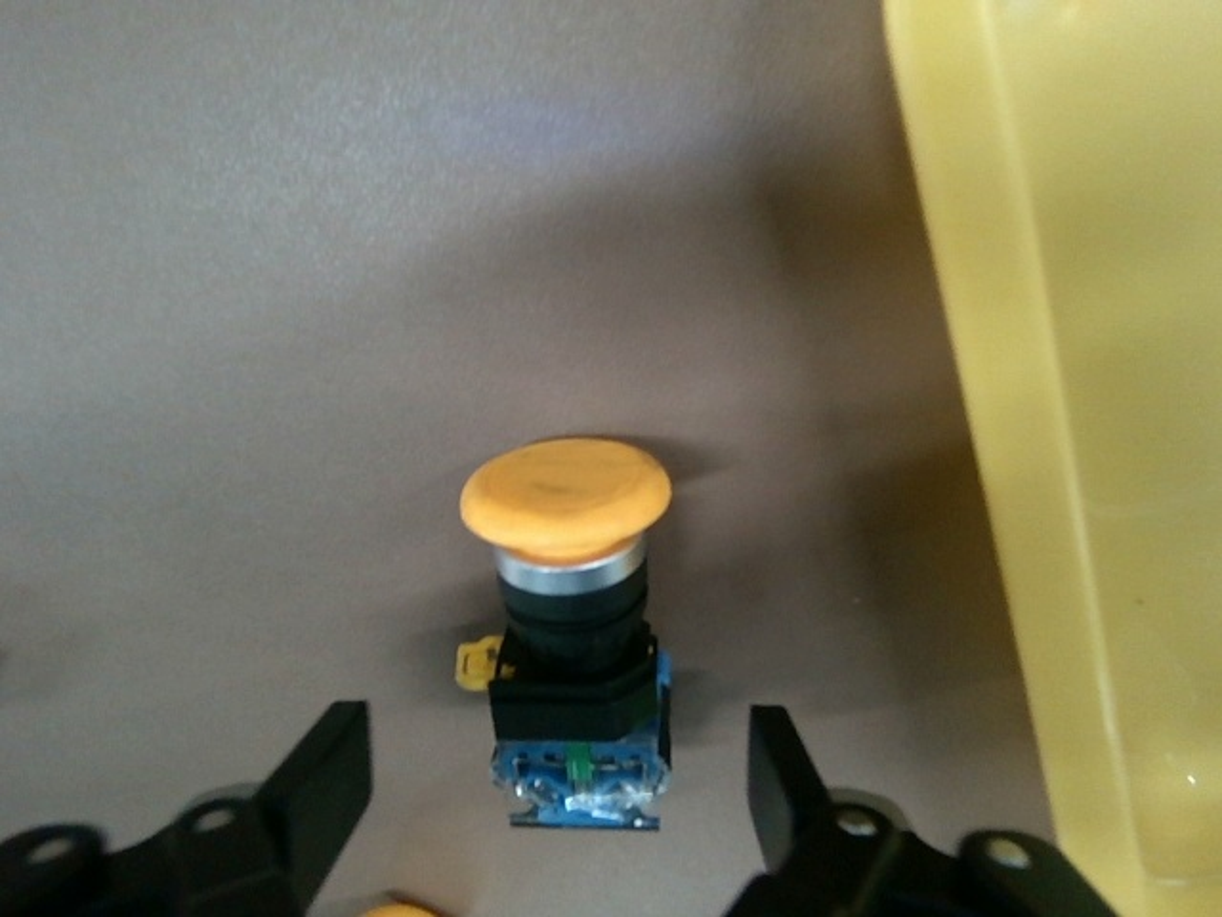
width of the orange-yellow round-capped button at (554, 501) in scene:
1.6 in.
